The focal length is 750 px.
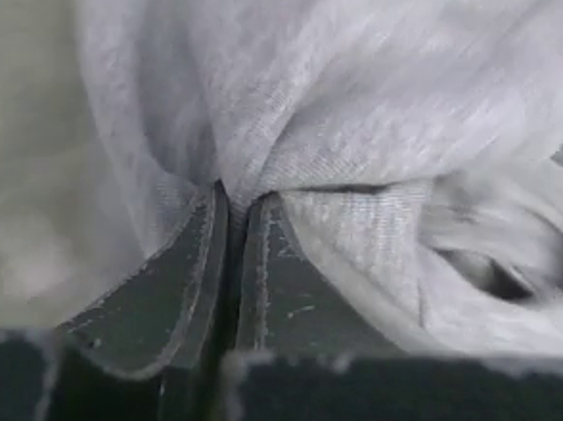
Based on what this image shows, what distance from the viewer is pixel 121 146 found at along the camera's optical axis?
188 mm

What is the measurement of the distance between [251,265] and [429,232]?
0.133 m

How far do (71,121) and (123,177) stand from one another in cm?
2.2

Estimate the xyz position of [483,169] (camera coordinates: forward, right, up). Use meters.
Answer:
(0.229, 0.062, 0.013)

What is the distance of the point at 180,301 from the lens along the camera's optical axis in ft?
0.299

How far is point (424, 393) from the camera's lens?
0.111 ft

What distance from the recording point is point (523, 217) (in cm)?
24.6

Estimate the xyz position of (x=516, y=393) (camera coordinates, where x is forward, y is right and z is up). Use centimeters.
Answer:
(3.4, 1.0, -0.8)

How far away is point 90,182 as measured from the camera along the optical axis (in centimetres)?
20.0

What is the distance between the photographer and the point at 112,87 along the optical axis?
0.189 metres

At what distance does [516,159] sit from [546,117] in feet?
0.059

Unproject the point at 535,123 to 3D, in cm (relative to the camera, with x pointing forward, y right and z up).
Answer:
(23.5, 8.0, 2.8)

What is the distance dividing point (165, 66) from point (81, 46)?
23 millimetres

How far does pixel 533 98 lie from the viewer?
23.3 cm

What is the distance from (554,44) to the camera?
252 millimetres

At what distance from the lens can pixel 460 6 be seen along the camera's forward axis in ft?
0.747

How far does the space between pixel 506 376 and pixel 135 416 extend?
24mm

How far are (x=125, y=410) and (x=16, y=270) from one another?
0.517ft
